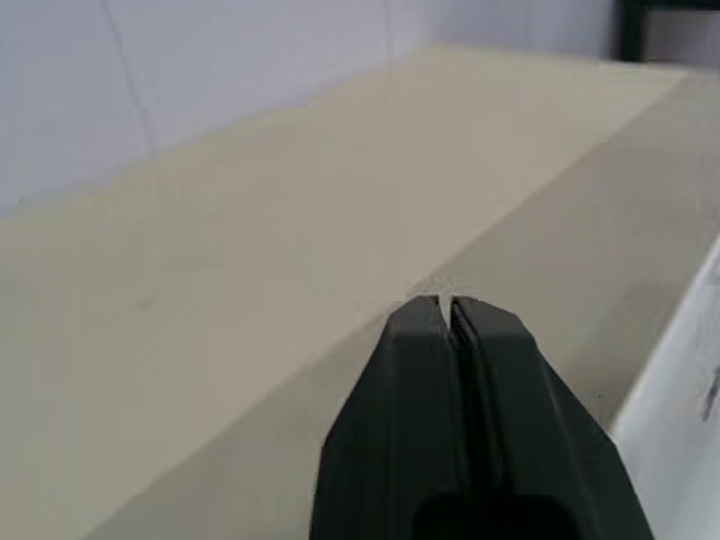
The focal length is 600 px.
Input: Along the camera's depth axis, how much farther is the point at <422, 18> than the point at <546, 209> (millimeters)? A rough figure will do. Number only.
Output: 414
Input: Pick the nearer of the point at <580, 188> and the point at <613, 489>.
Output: point at <613, 489>
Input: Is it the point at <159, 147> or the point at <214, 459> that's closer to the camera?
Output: point at <214, 459>
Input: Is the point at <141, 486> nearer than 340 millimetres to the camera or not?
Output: Yes.
